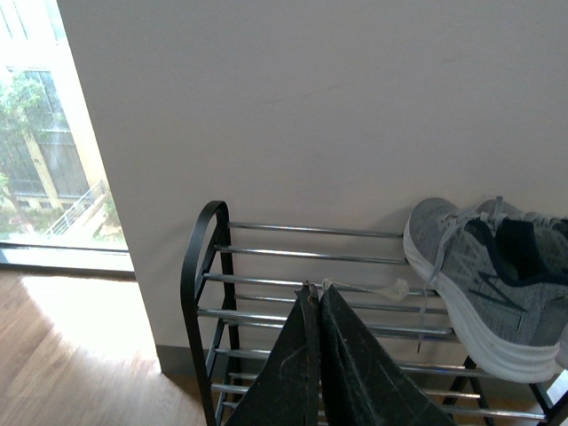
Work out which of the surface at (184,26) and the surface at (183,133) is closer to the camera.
The surface at (184,26).
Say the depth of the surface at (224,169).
Roughly 20.2 inches.
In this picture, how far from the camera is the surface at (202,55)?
Roughly 16.9 inches.
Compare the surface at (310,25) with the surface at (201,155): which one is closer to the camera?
The surface at (310,25).
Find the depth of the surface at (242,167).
Roughly 20.1 inches.
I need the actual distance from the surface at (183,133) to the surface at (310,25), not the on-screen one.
Roughly 8.5 inches.
